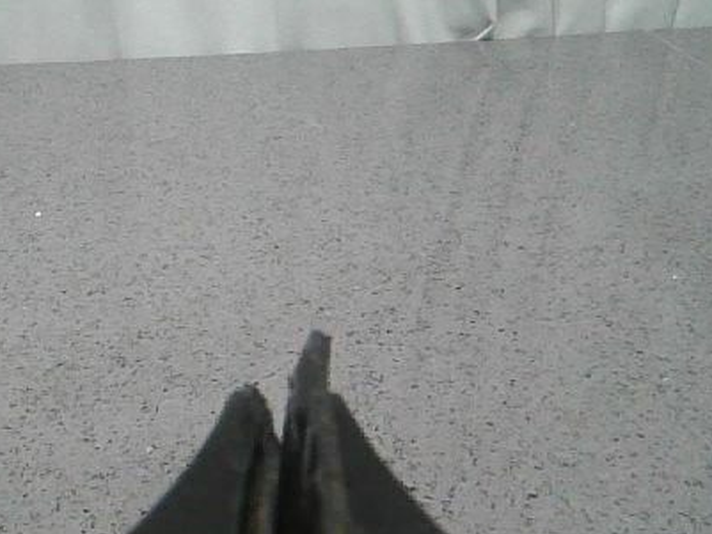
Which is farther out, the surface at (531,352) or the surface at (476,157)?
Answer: the surface at (476,157)
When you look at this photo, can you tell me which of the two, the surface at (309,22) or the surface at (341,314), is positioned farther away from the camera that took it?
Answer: the surface at (309,22)
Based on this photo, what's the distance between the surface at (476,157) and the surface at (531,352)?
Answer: roughly 22 centimeters
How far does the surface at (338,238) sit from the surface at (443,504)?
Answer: roughly 20 centimeters
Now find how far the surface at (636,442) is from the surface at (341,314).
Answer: roughly 15 centimeters
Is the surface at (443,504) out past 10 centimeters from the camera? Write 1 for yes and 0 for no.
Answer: 1
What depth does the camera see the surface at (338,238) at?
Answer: roughly 51 centimeters
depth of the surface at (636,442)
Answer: roughly 37 centimeters
